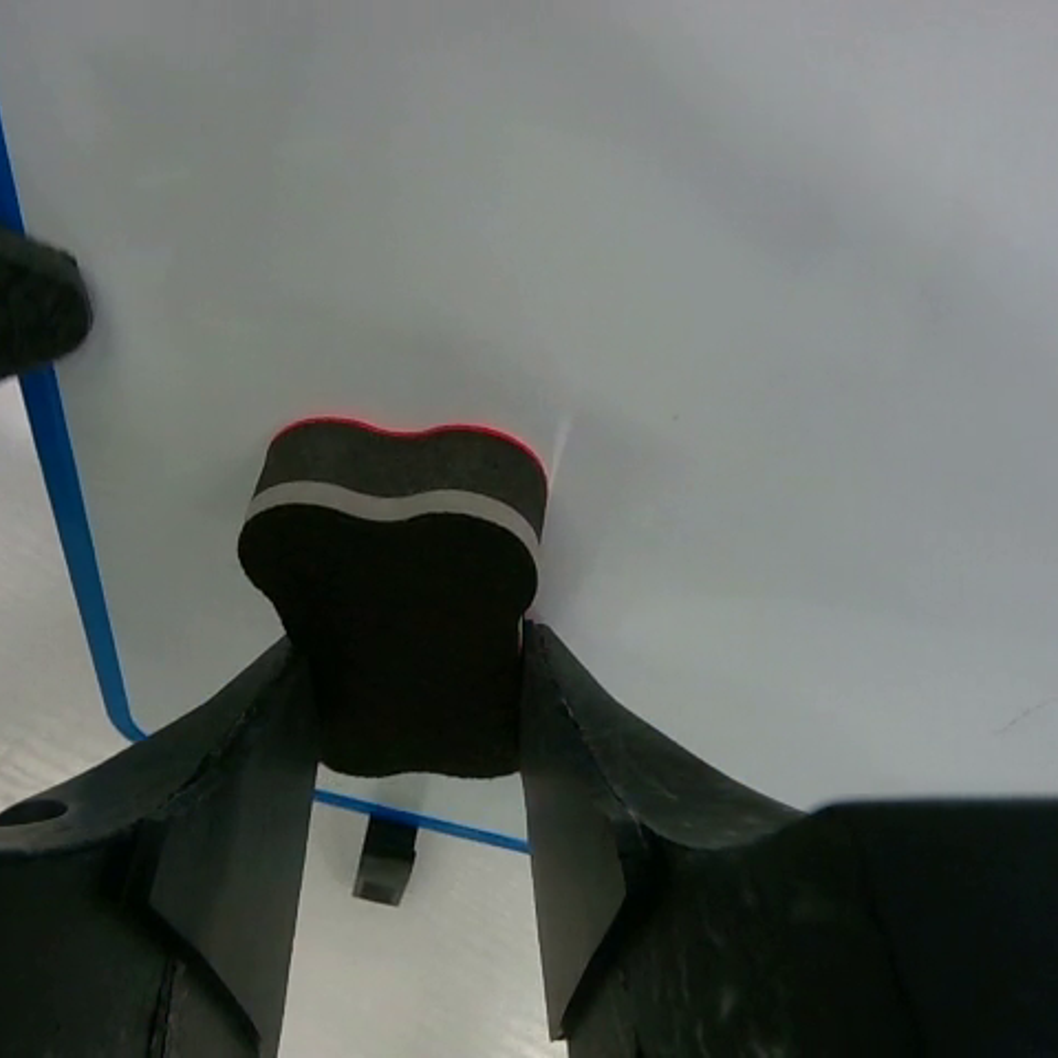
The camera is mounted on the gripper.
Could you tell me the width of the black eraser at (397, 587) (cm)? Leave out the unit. 3.8
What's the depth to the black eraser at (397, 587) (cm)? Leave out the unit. 12.2
